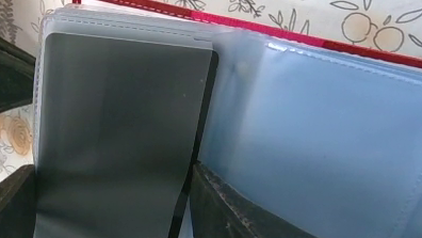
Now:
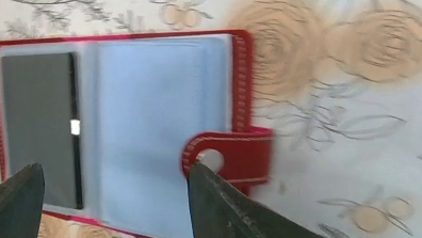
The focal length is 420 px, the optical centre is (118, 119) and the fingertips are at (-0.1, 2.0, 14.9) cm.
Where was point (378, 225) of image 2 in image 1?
out of view
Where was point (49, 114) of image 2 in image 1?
[163, 111]
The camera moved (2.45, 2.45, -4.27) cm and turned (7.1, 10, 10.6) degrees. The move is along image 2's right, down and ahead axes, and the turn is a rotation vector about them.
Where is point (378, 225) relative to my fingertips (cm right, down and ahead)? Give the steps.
Same point in image 1: out of view, so can't triangulate
Depth by eye ≈ 16.1 cm
Right of the camera = (x - centre x) * depth / focal length = (378 - 118) * 16.1 / 420 = 10.0 cm
Down from the camera = (y - centre y) * depth / focal length = (225 - 119) * 16.1 / 420 = 4.1 cm
Offset = (right, down, depth) - fingertips = (10.0, 4.1, 16.1) - (-0.1, 2.0, 14.9) = (10.1, 2.1, 1.2) cm
If I closed now, would that point be between the fingertips? no
